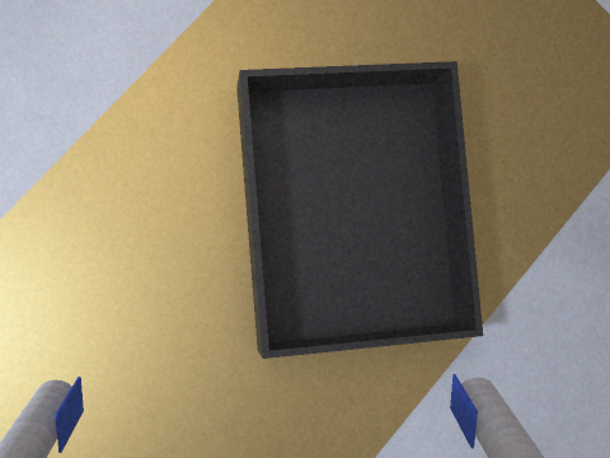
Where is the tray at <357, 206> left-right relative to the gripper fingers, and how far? right 0.068 meters
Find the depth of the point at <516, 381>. ~0.485 meters
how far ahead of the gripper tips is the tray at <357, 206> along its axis ~0.326 meters
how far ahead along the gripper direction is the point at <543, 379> ~0.303 meters
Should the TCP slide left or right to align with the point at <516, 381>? right
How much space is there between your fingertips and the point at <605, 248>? ~0.442 meters
